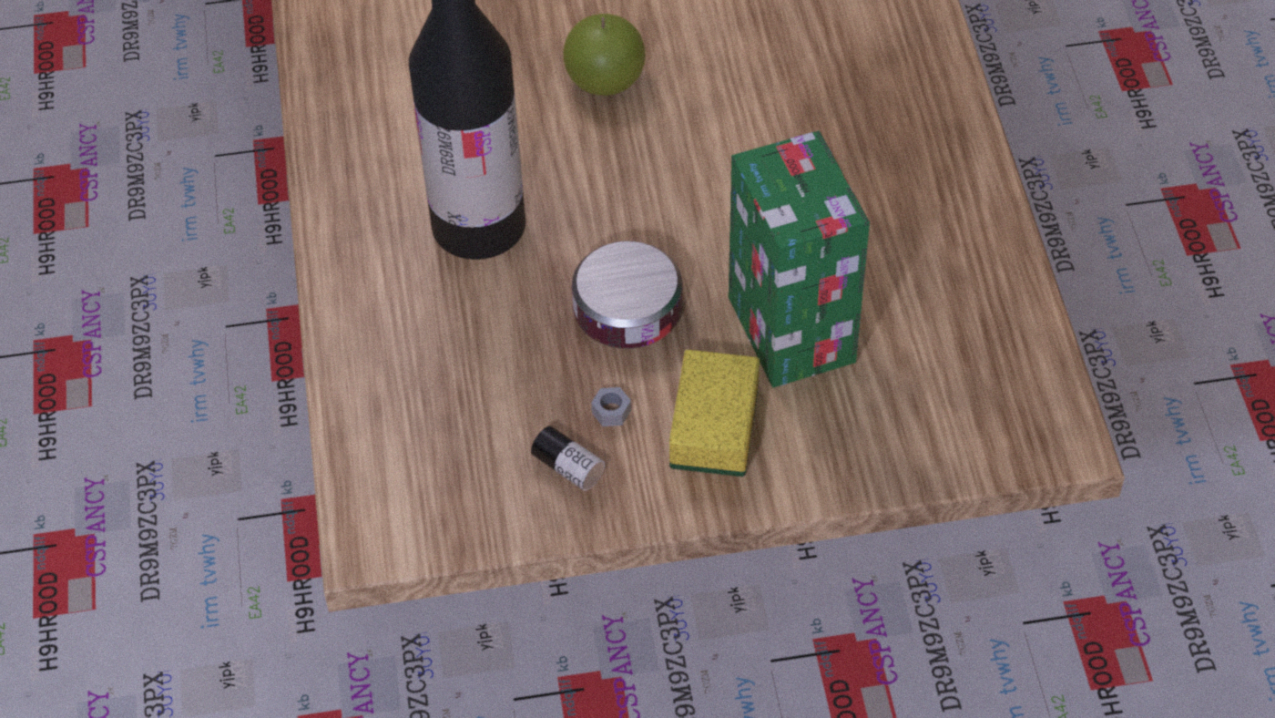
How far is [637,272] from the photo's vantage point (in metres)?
1.74

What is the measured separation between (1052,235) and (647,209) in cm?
91.1

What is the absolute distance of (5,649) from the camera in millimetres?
2308

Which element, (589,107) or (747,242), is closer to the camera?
(747,242)

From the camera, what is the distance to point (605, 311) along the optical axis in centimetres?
172.2

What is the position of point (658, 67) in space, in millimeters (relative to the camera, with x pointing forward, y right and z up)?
(1922, 18, 246)

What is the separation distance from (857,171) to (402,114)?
38.1 cm

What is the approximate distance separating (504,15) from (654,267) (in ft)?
1.11

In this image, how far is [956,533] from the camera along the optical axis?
7.776 ft

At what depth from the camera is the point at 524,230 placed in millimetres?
1816

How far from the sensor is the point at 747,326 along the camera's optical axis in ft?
5.71

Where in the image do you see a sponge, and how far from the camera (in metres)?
(714, 413), 1.663 metres

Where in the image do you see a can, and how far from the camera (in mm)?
(627, 294), 1731 mm

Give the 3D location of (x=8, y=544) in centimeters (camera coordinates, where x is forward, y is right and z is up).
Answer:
(238.3, -65.9, -19.4)

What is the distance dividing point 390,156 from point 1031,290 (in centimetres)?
53.1

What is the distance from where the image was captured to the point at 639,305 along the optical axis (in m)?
1.72

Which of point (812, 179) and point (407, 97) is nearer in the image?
point (812, 179)

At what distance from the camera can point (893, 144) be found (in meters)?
1.86

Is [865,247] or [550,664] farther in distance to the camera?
[550,664]
